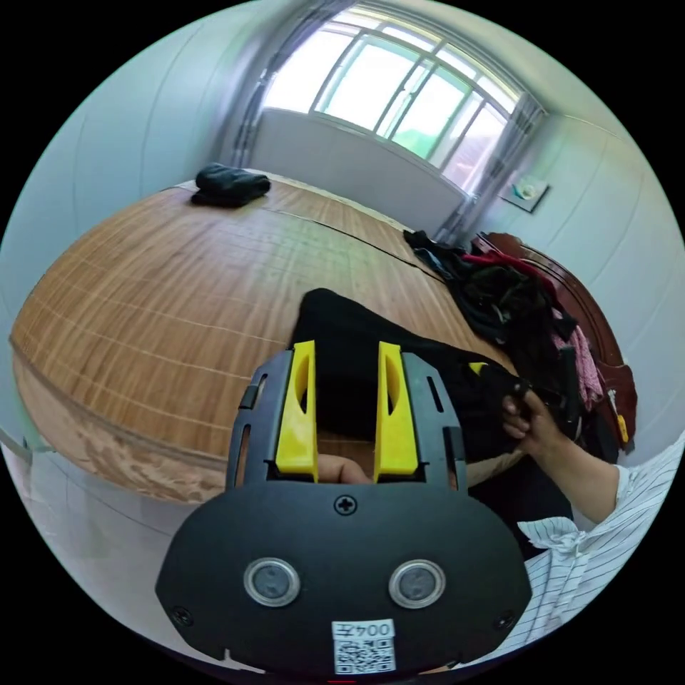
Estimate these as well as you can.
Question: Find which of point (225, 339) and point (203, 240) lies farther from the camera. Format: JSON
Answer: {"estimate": "point (203, 240)"}

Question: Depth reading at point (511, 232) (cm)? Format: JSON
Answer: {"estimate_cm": 151.8}

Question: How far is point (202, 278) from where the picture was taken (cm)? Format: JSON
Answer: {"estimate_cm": 30.6}

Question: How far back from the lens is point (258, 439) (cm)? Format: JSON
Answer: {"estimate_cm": 6.7}

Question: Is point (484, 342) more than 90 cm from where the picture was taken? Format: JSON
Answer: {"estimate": false}

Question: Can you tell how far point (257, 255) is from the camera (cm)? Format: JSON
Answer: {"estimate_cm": 41.3}

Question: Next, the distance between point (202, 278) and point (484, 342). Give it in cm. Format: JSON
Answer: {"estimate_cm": 87.2}

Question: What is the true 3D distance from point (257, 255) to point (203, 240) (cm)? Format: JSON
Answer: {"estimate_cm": 15.1}

